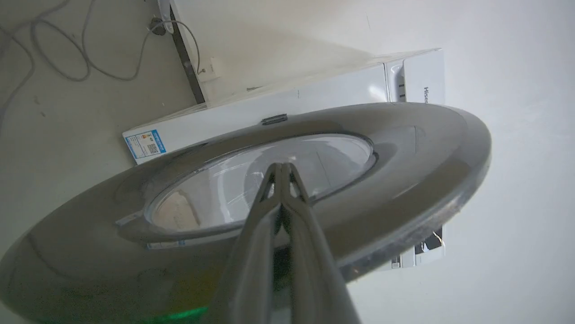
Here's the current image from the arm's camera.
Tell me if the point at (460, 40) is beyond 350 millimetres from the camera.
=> Yes
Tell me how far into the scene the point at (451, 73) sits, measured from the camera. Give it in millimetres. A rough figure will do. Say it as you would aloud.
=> Eight hundred seventy-eight millimetres
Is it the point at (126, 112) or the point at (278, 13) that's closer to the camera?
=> The point at (126, 112)
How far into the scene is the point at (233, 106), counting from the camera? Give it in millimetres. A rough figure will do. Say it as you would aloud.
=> Five hundred seventy-two millimetres
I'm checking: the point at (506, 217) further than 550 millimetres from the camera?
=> Yes
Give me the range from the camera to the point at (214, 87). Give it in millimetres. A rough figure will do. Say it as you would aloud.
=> One thousand seventy-six millimetres
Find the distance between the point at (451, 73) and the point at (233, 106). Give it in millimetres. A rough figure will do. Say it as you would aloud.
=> Eight hundred ninety-five millimetres
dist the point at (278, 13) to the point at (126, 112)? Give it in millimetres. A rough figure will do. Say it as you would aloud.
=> Seven hundred sixteen millimetres
